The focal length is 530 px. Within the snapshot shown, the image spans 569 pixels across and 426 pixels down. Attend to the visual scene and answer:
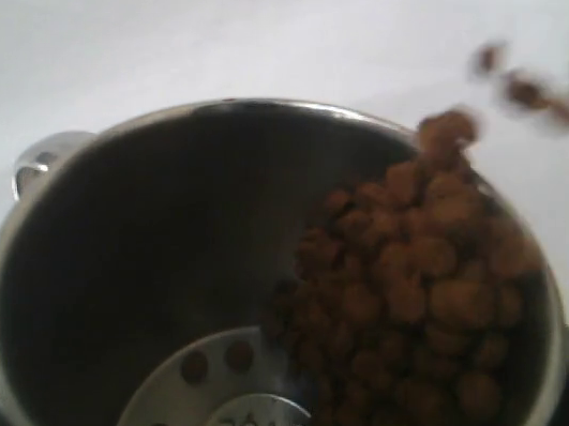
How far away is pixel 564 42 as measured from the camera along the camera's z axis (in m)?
0.287

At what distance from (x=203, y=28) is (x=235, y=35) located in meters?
0.017

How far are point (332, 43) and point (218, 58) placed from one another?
2.41 inches

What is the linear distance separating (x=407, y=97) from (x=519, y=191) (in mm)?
80

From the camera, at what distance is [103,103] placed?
0.868ft

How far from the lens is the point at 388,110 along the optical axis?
0.282m

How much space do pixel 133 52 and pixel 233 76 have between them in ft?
0.170

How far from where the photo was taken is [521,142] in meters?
0.291

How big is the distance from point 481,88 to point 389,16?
0.207 feet

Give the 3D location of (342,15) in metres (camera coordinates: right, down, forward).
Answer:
(0.031, -0.105, 0.274)

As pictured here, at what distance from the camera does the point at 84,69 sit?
261 mm

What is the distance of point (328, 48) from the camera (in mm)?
275

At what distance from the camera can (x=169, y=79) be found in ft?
0.879

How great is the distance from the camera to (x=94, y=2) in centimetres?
25.7

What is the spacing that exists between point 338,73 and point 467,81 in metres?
0.071

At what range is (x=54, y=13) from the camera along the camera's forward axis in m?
0.257

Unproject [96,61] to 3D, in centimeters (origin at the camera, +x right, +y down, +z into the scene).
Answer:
(-9.5, -7.7, 26.1)

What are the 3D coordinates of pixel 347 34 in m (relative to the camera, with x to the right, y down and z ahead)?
(0.034, -0.095, 0.276)
